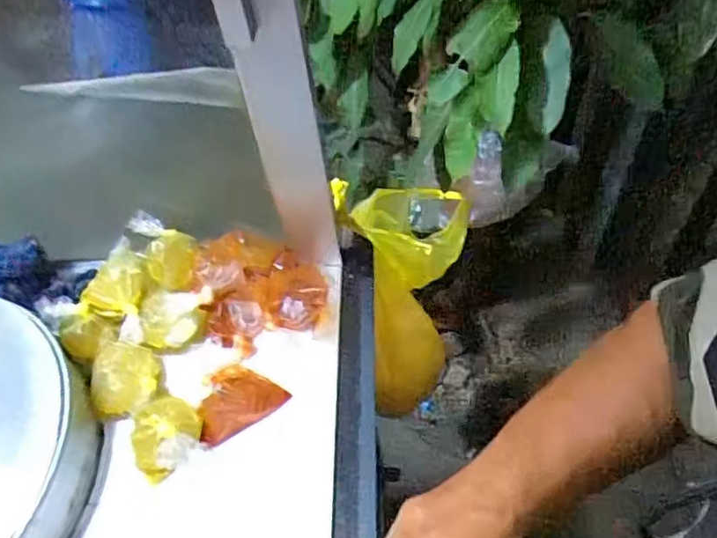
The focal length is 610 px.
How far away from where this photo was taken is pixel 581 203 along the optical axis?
49.04 inches

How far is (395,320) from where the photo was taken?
843 millimetres

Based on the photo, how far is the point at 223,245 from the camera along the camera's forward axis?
605mm

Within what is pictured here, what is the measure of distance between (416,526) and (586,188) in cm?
103.0

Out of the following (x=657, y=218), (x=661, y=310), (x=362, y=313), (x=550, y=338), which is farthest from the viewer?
(x=550, y=338)

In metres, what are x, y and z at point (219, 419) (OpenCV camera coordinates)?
(-0.119, 0.130, 0.525)

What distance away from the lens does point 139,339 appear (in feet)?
1.916

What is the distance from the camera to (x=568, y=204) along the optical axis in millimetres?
1237

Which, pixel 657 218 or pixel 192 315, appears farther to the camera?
pixel 657 218

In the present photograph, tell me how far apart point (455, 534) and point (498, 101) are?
0.525 meters

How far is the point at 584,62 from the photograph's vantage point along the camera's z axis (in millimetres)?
714

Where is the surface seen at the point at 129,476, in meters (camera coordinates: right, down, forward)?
(-0.198, 0.180, 0.527)

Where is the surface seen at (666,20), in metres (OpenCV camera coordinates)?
(0.362, -0.292, 0.717)

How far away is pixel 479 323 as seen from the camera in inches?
58.38

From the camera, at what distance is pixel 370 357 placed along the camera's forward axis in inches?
23.98

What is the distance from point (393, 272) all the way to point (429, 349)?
22.0 cm

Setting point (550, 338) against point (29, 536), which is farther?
point (550, 338)

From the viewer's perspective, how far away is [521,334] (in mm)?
1497

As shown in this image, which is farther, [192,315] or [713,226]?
[713,226]

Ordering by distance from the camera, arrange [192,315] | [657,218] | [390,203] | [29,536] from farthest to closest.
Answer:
[657,218] → [390,203] → [192,315] → [29,536]

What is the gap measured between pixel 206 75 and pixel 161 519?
0.363 metres

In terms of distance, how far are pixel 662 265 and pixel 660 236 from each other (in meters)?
0.122

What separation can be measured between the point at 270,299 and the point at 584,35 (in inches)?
17.10
